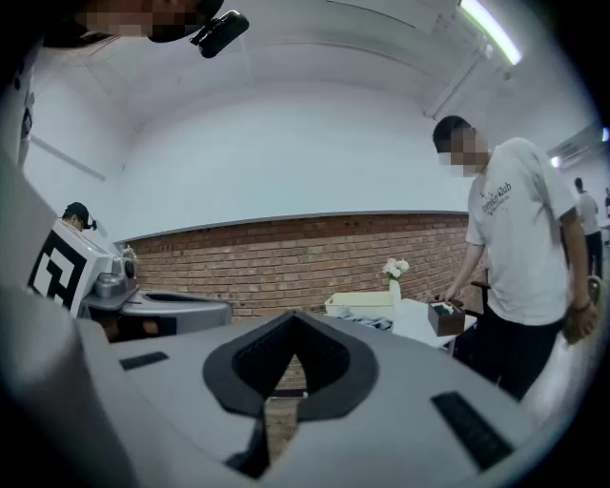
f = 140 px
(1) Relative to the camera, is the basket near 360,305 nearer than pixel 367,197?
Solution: Yep.
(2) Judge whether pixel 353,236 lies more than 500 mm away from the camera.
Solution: Yep.
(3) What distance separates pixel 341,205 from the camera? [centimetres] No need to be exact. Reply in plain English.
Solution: Relative to the camera, pixel 341,205 sits at a depth of 90 cm.
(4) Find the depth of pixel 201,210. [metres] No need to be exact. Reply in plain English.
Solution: Looking through the camera, pixel 201,210 is about 0.86 m away.
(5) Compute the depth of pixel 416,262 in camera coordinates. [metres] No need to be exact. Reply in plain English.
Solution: Relative to the camera, pixel 416,262 sits at a depth of 0.99 m.
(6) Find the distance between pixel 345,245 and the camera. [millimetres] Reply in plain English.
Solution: Measured from the camera, pixel 345,245 is 1000 mm away.
